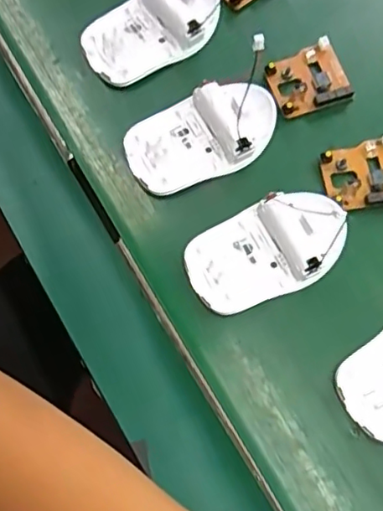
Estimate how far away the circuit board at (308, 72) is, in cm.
38.0
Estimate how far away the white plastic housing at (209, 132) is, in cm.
36.5
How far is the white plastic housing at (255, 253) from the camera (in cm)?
34.4
